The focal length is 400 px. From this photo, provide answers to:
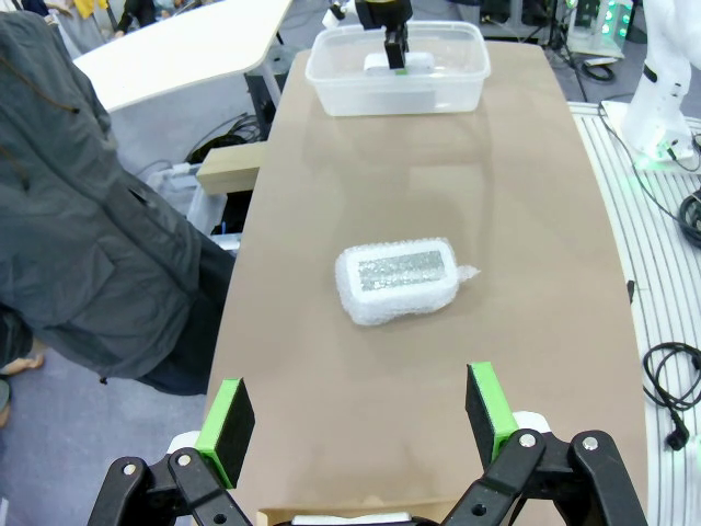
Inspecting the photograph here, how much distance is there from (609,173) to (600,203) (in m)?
0.26

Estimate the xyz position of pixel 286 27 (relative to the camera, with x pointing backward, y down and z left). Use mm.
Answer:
(-2689, -1887, 525)

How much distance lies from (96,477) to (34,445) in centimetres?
54.1

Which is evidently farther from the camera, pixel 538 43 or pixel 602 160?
pixel 538 43

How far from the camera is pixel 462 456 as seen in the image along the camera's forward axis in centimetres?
42.9

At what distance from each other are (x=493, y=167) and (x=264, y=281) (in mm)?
413

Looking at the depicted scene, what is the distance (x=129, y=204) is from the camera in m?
0.56

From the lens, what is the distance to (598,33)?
76.91 inches

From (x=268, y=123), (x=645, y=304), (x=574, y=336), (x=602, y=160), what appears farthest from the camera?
(x=268, y=123)

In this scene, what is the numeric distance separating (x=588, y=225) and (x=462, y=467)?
0.41m

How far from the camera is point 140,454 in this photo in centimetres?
142.2

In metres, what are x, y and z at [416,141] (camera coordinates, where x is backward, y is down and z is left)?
(-0.672, -0.225, -0.111)

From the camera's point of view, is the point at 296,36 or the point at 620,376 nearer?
the point at 620,376

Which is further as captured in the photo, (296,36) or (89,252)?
(296,36)

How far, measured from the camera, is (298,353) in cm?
52.3

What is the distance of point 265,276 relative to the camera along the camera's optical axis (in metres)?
0.59

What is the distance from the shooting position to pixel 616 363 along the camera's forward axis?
1.454 feet

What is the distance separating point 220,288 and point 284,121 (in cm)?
38.1

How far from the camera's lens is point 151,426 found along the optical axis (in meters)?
1.48

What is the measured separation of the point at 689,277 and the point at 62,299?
110.7 centimetres

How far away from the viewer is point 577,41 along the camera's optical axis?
2.05m

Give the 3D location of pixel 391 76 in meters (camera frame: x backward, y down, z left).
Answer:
(-0.618, -0.327, -0.064)

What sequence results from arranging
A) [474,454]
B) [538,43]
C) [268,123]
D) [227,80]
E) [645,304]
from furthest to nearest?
[227,80] → [538,43] → [268,123] → [645,304] → [474,454]
